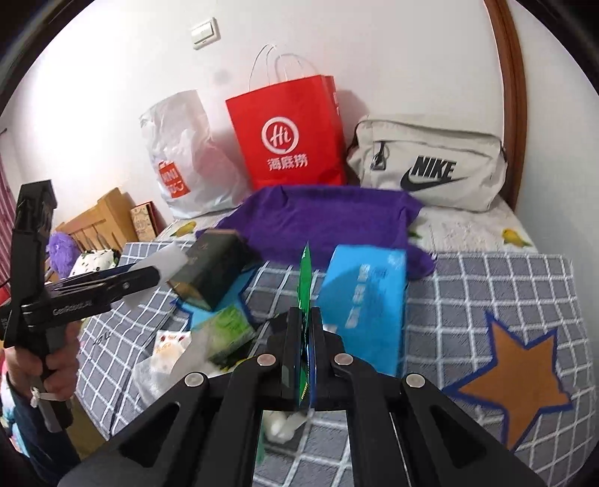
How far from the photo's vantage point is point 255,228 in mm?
456

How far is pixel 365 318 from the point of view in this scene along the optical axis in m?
0.195

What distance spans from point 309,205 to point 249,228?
0.137 m

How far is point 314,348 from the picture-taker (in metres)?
0.087

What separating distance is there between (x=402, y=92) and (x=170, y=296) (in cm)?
67.1

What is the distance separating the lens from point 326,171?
480mm

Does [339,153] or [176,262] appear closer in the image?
[176,262]

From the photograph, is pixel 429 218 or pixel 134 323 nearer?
pixel 134 323

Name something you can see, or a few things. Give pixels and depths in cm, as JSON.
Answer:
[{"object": "thin green packet", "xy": [305, 295], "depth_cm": 13.1}, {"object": "checked blanket", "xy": [486, 295], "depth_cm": 23.0}]

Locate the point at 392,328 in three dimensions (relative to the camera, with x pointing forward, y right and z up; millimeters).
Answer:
(182, 77, -63)

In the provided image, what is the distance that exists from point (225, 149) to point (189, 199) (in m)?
0.210

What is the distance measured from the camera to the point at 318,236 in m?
0.394

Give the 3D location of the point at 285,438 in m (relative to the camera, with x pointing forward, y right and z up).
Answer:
(0.156, -0.017, -0.163)

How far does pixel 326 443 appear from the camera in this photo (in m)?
0.159

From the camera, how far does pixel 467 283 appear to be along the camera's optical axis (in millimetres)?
251

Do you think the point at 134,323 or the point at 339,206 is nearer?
the point at 134,323

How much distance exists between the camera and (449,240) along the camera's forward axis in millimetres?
332

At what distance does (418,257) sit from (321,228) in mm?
183
